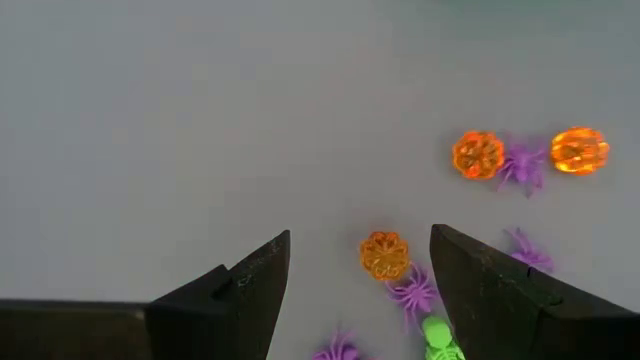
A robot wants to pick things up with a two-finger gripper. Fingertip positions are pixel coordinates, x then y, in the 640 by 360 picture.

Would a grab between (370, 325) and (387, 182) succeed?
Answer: Yes

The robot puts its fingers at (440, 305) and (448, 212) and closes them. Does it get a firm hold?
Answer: No

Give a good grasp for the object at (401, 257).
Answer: [[354, 290], [415, 219]]

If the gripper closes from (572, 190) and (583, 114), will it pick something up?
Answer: Yes

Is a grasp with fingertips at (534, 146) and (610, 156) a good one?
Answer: No

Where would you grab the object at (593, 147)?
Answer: [[565, 107], [581, 196]]

